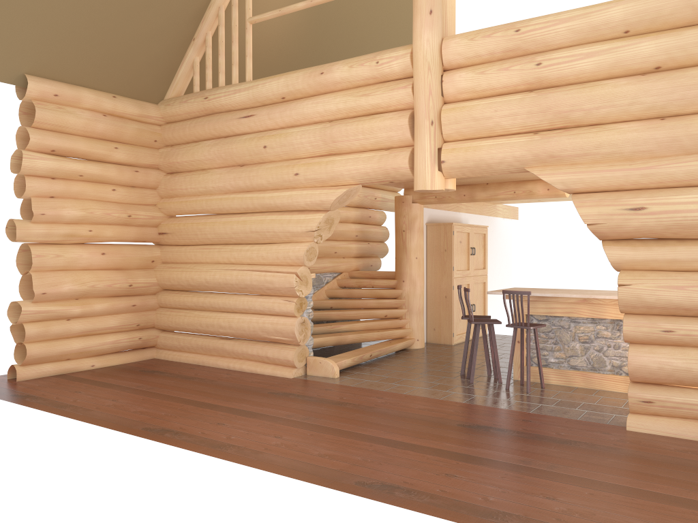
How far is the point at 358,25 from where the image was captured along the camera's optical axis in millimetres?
12464

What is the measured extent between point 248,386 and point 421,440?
316cm

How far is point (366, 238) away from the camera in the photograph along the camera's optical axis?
41.2 feet

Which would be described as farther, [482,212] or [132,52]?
[482,212]

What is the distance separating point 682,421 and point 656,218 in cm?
203

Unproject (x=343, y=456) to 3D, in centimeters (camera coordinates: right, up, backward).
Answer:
(-5, -174, -539)

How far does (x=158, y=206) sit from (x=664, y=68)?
7.90 meters

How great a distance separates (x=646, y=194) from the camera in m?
6.15

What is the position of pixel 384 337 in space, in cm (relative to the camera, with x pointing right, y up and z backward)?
(64, -136, -1085)

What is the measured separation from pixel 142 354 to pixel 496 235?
9.18m

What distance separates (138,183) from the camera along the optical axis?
10.1 meters

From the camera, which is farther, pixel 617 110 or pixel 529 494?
pixel 617 110

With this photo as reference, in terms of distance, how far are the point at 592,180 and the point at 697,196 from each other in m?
1.01

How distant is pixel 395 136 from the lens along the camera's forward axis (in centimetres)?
781

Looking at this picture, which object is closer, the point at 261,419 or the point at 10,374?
the point at 261,419

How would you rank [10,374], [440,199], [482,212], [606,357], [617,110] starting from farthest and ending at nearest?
1. [482,212]
2. [440,199]
3. [10,374]
4. [606,357]
5. [617,110]

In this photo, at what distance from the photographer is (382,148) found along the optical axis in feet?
26.4

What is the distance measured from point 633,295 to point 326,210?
4.21 meters

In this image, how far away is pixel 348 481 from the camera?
4800 millimetres

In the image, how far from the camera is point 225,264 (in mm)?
9692

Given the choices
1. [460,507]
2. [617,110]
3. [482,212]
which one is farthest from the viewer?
[482,212]

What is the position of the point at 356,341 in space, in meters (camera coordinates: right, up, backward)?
(0.12, -1.36, -10.28)

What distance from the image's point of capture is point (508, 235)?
16.2m
